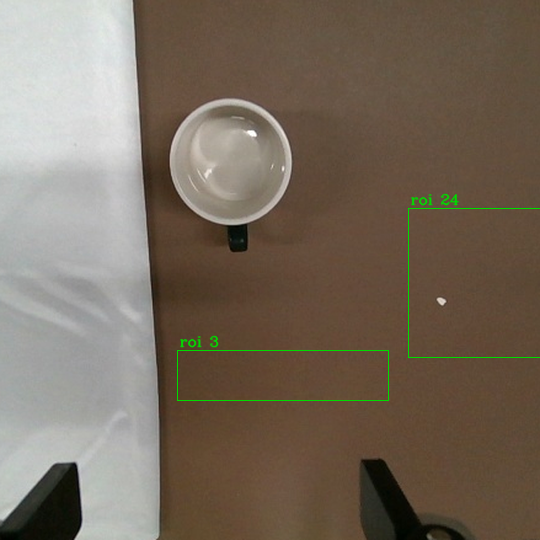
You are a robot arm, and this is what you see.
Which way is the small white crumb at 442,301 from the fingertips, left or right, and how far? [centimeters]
Right 21.2 cm.
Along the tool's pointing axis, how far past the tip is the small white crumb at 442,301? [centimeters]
33.5 cm.
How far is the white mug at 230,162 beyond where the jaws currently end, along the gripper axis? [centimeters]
30.4 cm.
